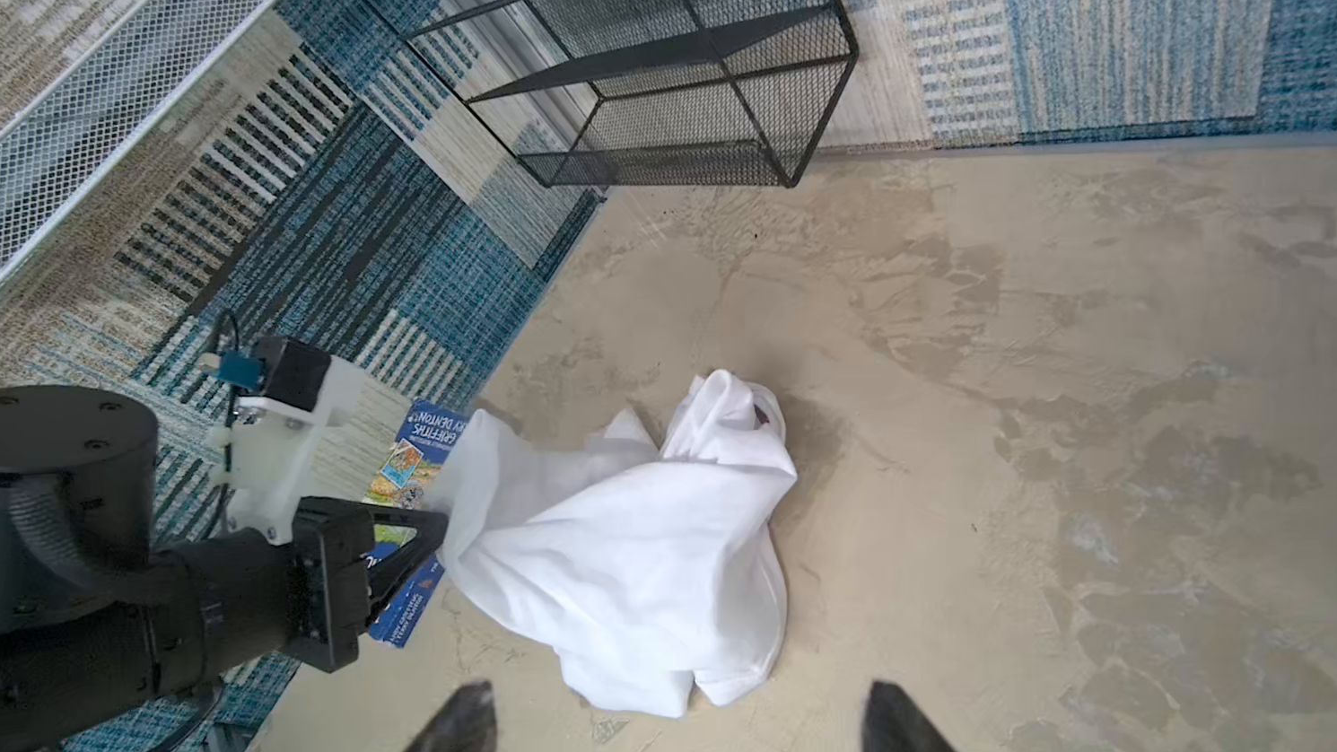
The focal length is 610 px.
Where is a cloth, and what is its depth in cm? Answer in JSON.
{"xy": [607, 546], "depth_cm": 37.2}
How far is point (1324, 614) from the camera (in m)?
0.240
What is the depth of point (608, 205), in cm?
73.0
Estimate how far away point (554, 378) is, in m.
0.610
